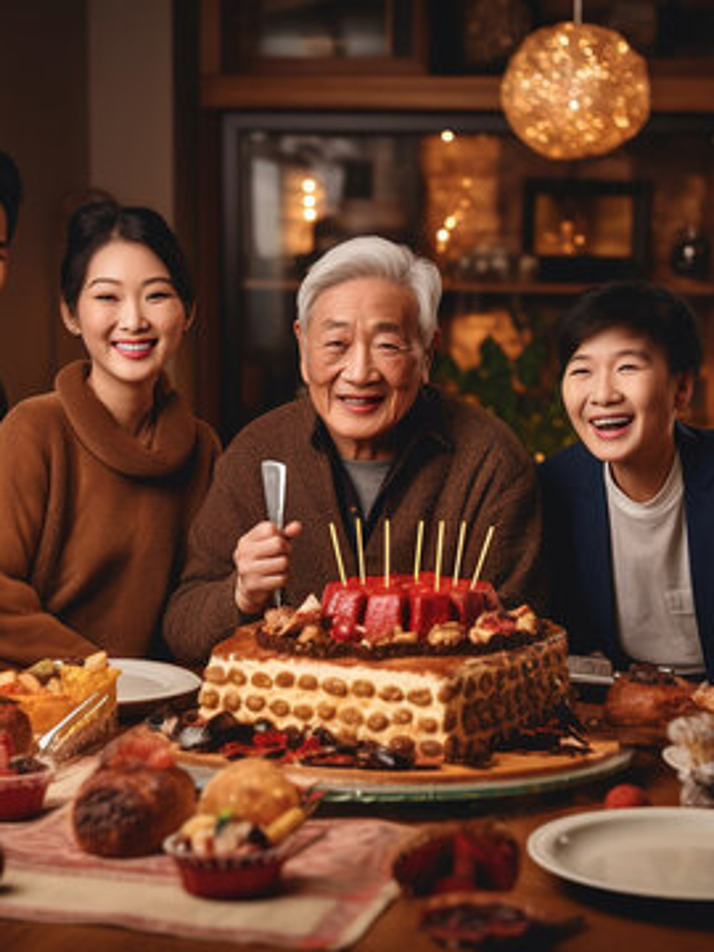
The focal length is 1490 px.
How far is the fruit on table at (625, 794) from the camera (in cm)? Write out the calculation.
Edges: (603, 799), (648, 797)
Real span ≈ 4.7 cm
Span in pixels = √((648 − 603)² + (799 − 797)²) = 45 px
Distance from the camera = focal length × real span ÷ span in pixels = 1490 × 4.7 ÷ 45 = 155.6 cm
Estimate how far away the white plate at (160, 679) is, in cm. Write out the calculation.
Edges: (116, 682), (201, 682)
Real span ≈ 11.8 cm
Span in pixels = 201 − 116 = 85 px
Distance from the camera = focal length × real span ÷ span in pixels = 1490 × 11.8 ÷ 85 = 206.8 cm
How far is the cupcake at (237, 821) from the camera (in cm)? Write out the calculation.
Edges: (286, 771), (194, 897)
Real span ≈ 13.5 cm
Span in pixels = √((286 − 194)² + (897 − 771)²) = 156 px
Distance from the camera = focal length × real span ÷ span in pixels = 1490 × 13.5 ÷ 156 = 128.9 cm
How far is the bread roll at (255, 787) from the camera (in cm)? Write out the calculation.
Edges: (205, 784), (301, 801)
Real span ≈ 9.1 cm
Span in pixels = √((301 − 205)² + (801 − 784)²) = 97 px
Distance from the camera = focal length × real span ÷ span in pixels = 1490 × 9.1 ÷ 97 = 139.8 cm
